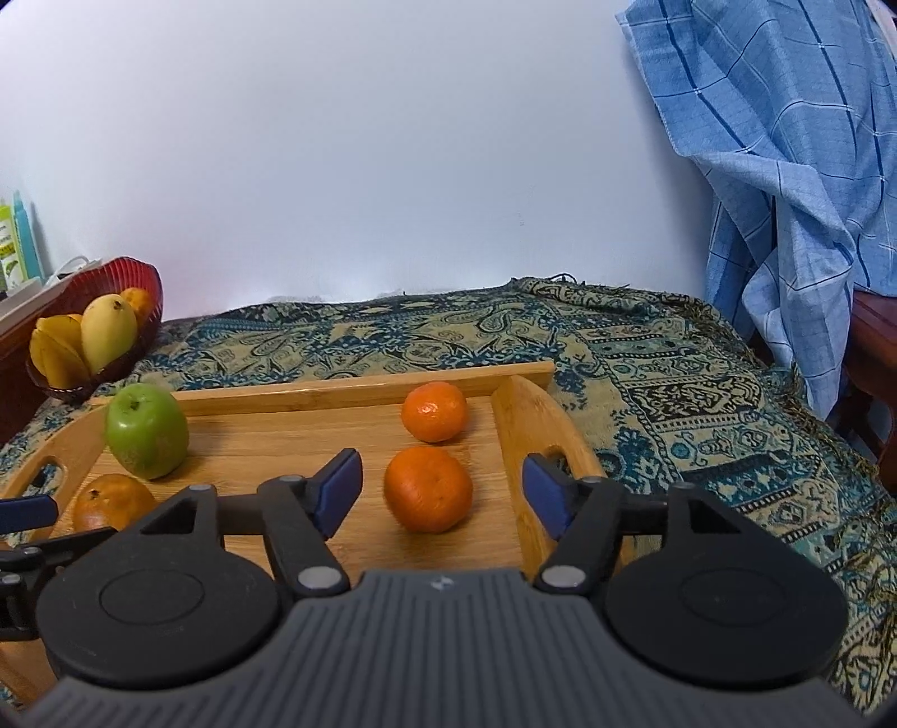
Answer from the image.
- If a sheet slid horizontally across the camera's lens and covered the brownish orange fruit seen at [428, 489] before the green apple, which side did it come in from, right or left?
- Right
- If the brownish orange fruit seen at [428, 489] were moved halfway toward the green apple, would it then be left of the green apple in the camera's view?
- No
